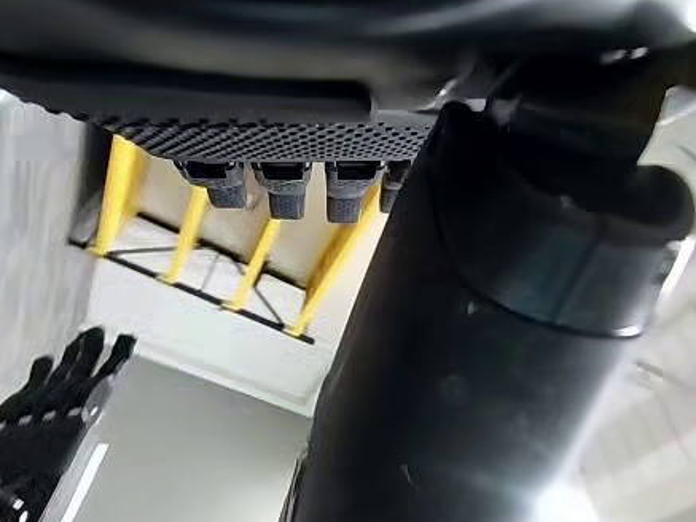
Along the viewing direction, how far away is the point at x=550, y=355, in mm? 69 millimeters
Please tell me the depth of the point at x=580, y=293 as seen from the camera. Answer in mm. 63 millimeters
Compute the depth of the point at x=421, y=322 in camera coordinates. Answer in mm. 70 millimeters
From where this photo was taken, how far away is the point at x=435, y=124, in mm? 69 millimeters
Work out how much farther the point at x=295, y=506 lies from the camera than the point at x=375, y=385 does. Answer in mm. 30 millimeters
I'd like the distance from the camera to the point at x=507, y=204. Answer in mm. 61 millimeters
